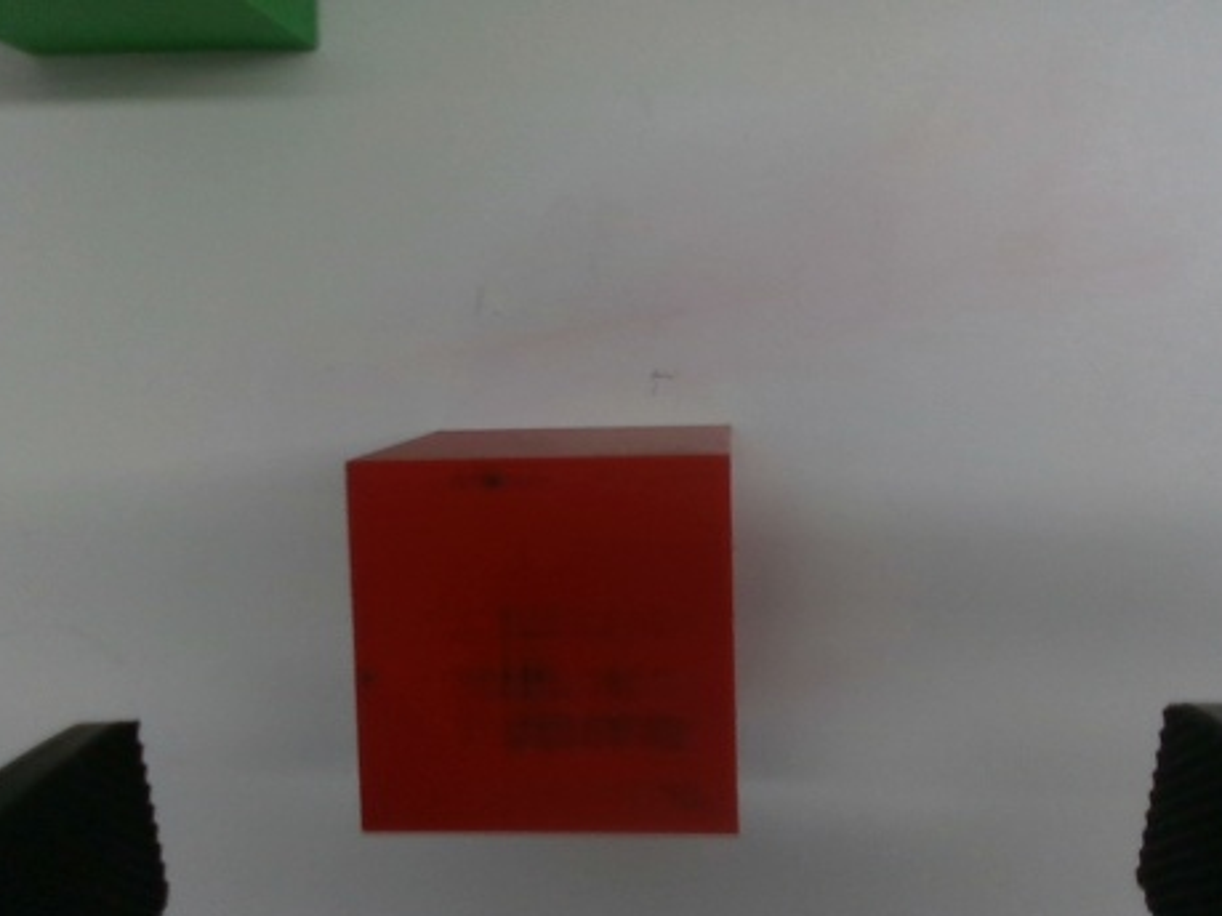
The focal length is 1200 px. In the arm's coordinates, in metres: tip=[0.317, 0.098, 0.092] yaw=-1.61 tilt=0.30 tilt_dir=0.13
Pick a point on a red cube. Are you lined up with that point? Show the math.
Red cube: at (539, 533)
Going straight down, the gripper lands at: (670, 743)
Gap right in the image: about -0.015 m
Gap up in the image: about 0.025 m
Image right, in the arm's axes = (cos(yaw), sin(yaw)) = (cos(-1.61), sin(-1.61)) = (-0.039, -0.999)
Image up, in the arm's axes = (-sin(yaw), cos(yaw)) = (0.999, -0.039)
Move = gap right * image right + gap up * image up = -0.015 * (-0.039, -0.999) + 0.025 * (0.999, -0.039) = (0.026, 0.014) m
New position = tip + move = (0.317, 0.098) + (0.026, 0.014) = (0.343, 0.112) m
Length of the move = sqrt(0.026^2 + 0.014^2) = 0.030 m
Lined up (within 0.02 m)? 0.030 >= 0.02, so no
